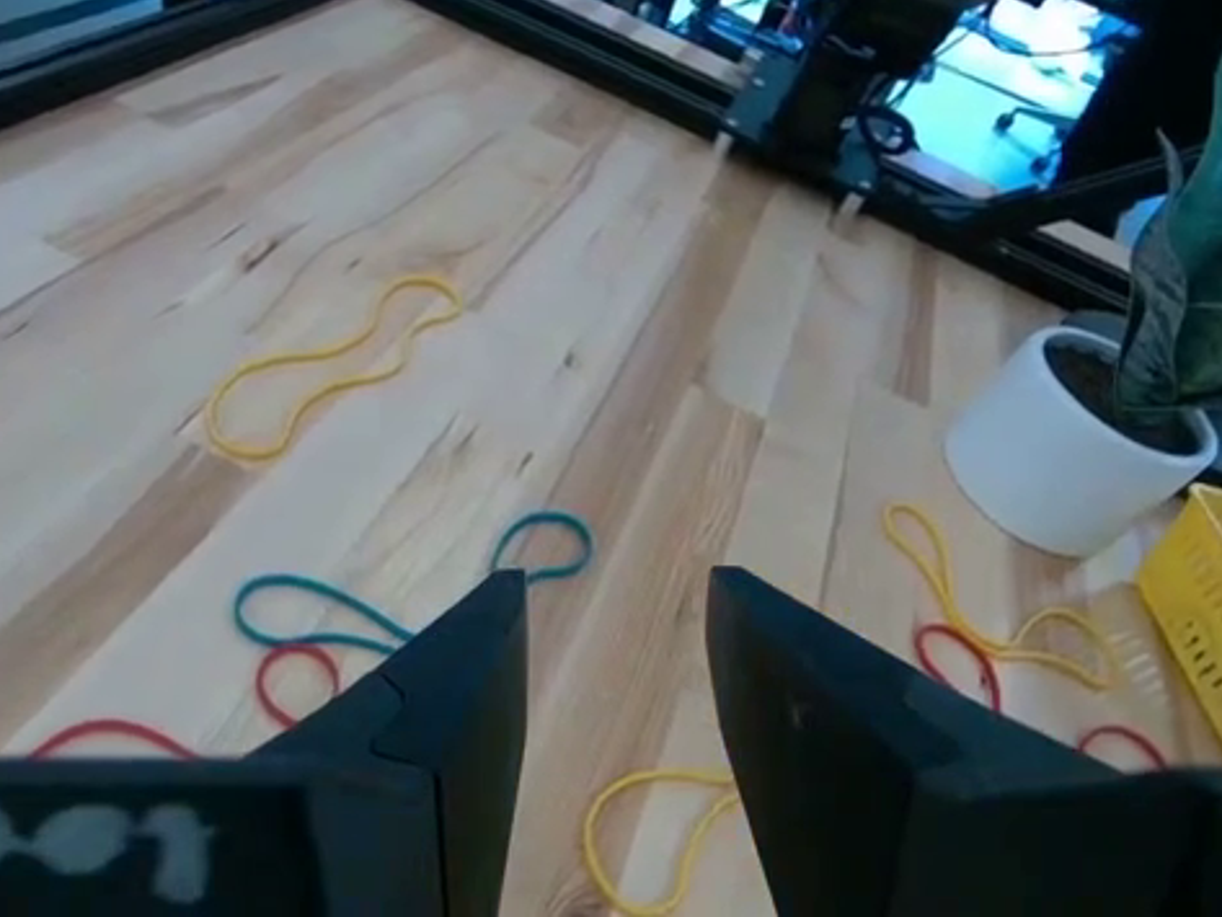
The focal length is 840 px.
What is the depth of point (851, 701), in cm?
7.0
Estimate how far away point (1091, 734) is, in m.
0.349
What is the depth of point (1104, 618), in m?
0.403
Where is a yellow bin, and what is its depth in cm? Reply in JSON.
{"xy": [1220, 559], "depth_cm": 37.2}
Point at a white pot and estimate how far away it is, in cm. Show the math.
Pixel: (1057, 479)
Opposite edges: (995, 379), (1148, 510)
Span in the image = √((1148 − 995)² + (510 − 379)²) = 201 px
True span ≈ 9.3 cm
Distance from the camera = focal length × true span / span in the image = 840 × 9.3 / 201 = 38.9 cm
